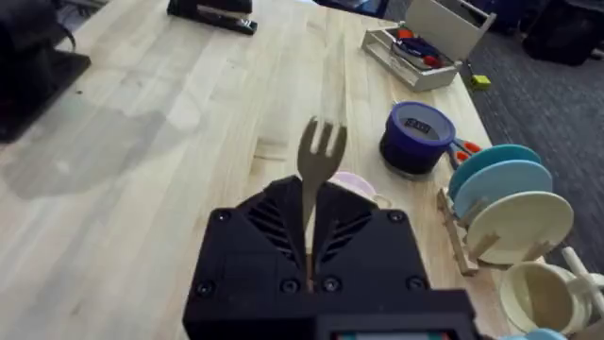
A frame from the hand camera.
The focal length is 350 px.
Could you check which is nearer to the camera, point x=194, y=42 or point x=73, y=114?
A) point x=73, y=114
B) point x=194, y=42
A) point x=73, y=114
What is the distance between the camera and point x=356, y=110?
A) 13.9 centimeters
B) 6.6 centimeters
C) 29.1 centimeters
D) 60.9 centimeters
D) 60.9 centimeters
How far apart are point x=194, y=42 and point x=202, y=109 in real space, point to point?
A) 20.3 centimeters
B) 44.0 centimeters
A) 20.3 centimeters
